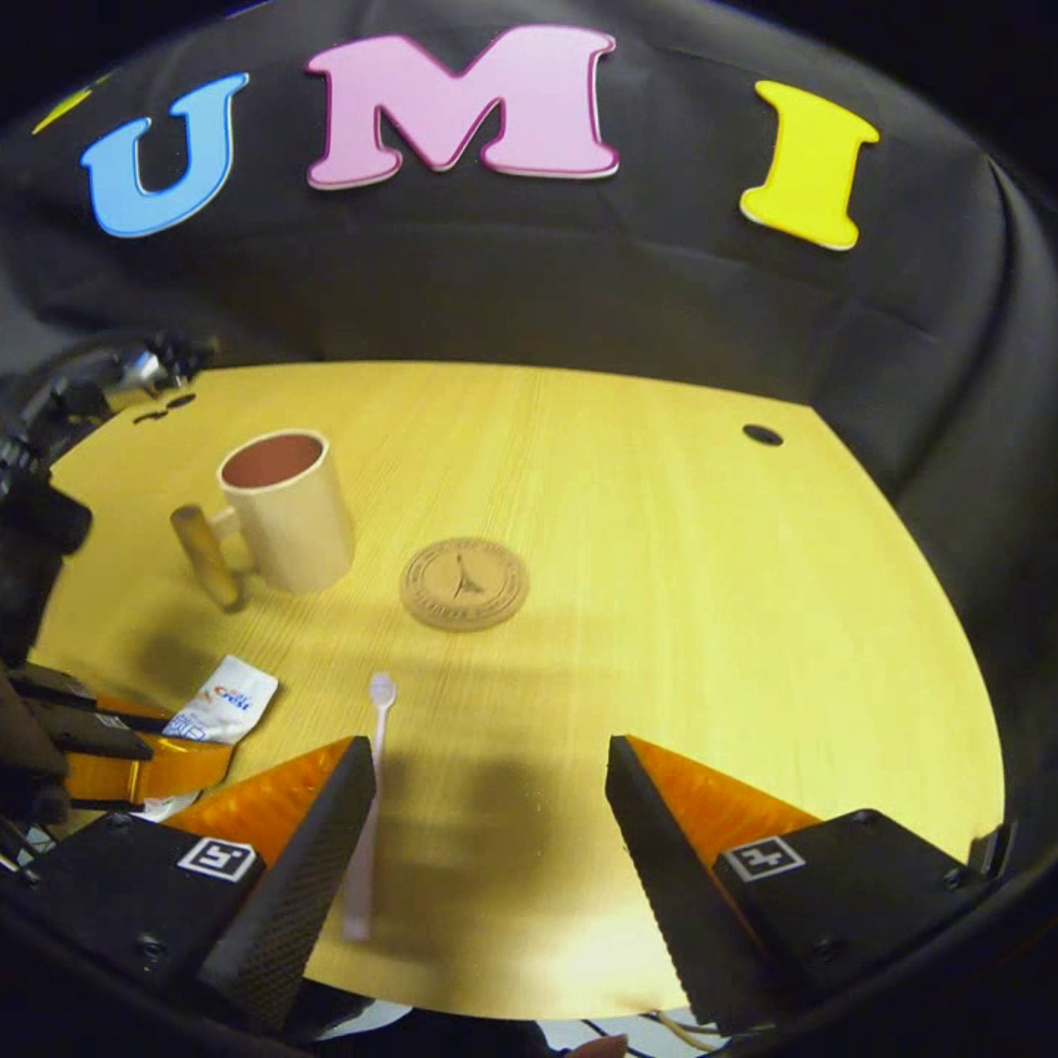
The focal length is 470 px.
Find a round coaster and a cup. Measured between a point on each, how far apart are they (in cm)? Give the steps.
Round coaster: pixel (463, 578), depth ≈ 30.0 cm
Cup: pixel (279, 487), depth ≈ 24.9 cm
Gap in the image plane ≈ 12.0 cm
Depth gap = 30.0 - 24.9 = 5.1 cm
Distance = √(gap in the image plane² + depth gap²) = √(12.0² + 5.1²) = 13.0 cm
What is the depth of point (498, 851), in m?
0.163
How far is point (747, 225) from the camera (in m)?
0.367
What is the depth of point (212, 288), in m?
0.536
